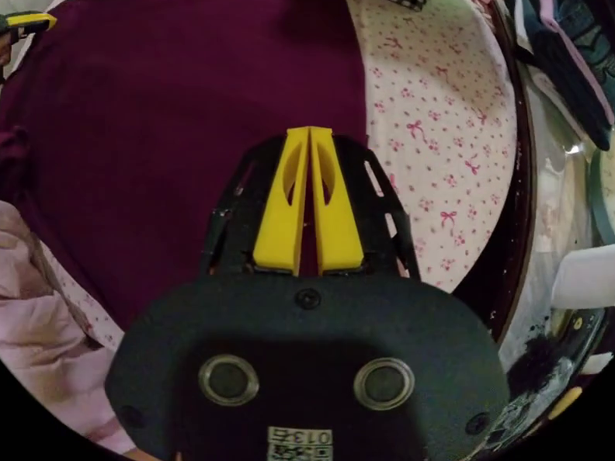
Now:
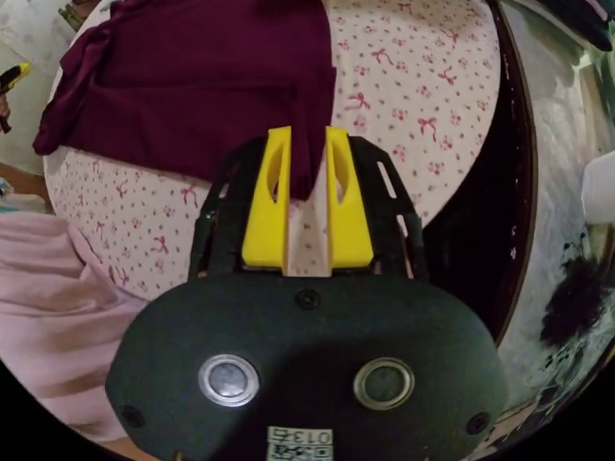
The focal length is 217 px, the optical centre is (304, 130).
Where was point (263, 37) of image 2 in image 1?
[284, 70]
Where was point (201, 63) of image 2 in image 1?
[197, 83]
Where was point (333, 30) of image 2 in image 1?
[369, 83]
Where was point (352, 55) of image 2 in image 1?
[387, 123]
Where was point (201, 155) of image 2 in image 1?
[185, 219]
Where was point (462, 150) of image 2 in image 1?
[471, 246]
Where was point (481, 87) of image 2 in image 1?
[498, 179]
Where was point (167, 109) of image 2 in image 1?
[142, 136]
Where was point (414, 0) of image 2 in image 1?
[450, 65]
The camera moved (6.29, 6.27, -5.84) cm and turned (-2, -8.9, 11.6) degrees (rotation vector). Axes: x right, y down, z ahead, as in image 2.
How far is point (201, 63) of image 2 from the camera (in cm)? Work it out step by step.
Match in image 1: (197, 83)
Lens distortion: too large to triangulate
Estimated depth ≈ 30.3 cm
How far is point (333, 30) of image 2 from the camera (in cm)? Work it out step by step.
Match in image 1: (369, 83)
Lens distortion: too large to triangulate
Estimated depth ≈ 30.5 cm
